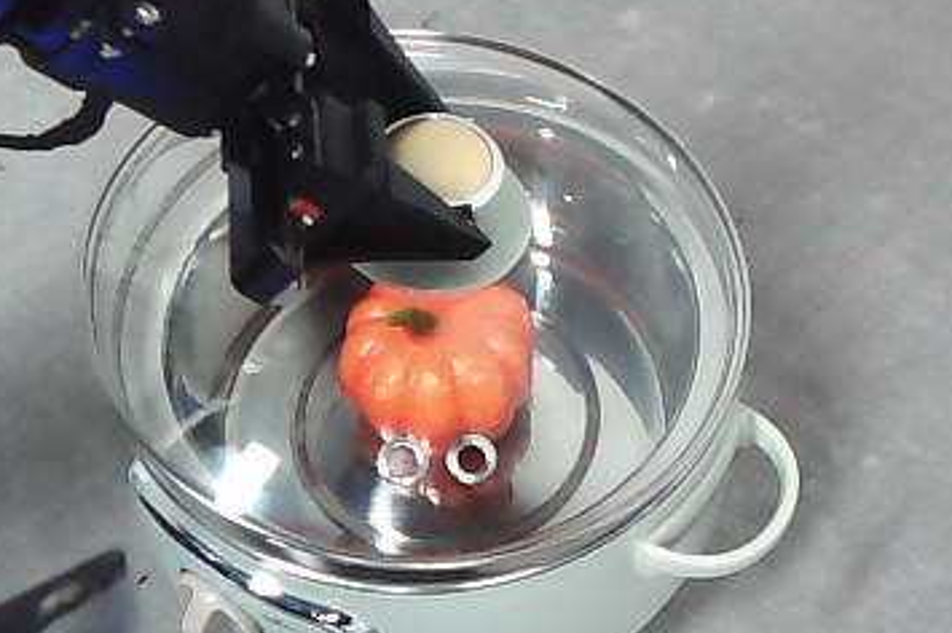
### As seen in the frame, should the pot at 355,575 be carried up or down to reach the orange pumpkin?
up

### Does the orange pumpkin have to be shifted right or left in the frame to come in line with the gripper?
right

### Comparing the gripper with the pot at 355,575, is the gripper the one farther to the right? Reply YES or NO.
YES

